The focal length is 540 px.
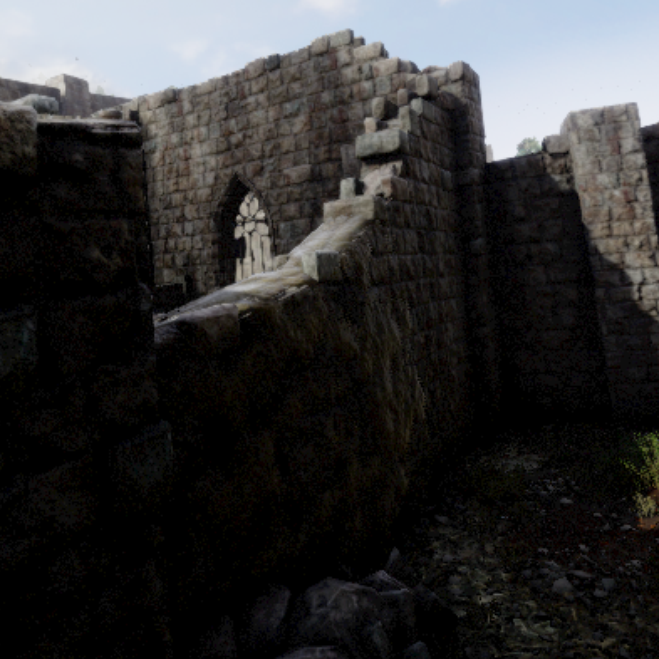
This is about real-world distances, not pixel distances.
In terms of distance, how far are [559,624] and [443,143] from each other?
778 centimetres

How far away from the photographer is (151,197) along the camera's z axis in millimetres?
15450

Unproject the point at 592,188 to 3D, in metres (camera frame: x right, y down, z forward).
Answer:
(5.44, -2.93, 10.45)

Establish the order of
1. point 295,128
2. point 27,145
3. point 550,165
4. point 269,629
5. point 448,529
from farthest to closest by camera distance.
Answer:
point 295,128, point 550,165, point 448,529, point 269,629, point 27,145

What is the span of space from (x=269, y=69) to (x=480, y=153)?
573cm

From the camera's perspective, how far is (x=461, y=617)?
5.59m

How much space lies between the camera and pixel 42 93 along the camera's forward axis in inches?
930

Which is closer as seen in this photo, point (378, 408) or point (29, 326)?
point (29, 326)

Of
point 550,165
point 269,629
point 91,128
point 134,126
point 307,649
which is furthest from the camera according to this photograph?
point 550,165

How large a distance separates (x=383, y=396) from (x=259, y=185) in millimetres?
8092

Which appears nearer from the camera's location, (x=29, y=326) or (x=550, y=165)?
(x=29, y=326)

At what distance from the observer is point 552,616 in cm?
550

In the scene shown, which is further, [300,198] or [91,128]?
[300,198]

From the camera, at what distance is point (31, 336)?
2.82 meters

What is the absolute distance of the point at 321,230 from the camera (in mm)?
7074

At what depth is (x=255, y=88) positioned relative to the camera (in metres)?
13.0

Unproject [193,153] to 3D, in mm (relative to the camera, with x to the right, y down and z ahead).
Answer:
(-3715, -4929, 14409)

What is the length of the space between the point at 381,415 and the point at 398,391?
670 millimetres

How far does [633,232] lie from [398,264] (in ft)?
18.8

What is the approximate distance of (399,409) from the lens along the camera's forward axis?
24.9 feet

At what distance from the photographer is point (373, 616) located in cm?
473

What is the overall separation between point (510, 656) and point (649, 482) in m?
4.31

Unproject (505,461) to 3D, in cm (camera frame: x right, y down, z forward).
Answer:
(304, 217, 949)
